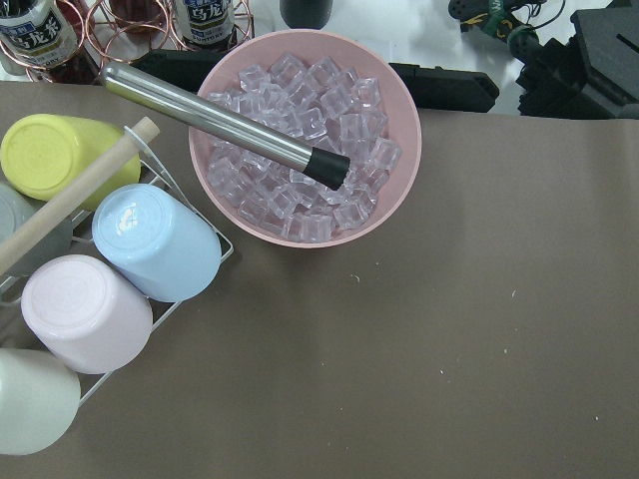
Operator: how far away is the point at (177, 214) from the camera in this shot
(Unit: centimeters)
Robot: The point at (177, 214) sits about 31.0 centimeters away.
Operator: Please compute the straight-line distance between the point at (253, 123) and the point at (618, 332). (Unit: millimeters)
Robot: My estimate is 429 millimeters.
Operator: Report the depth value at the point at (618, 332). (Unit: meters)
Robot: Roughly 0.486 meters.
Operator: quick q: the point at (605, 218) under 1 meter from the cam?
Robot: yes
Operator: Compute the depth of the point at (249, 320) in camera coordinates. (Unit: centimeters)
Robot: 45.3 centimeters.
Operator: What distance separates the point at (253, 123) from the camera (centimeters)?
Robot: 37.9 centimeters, roughly.
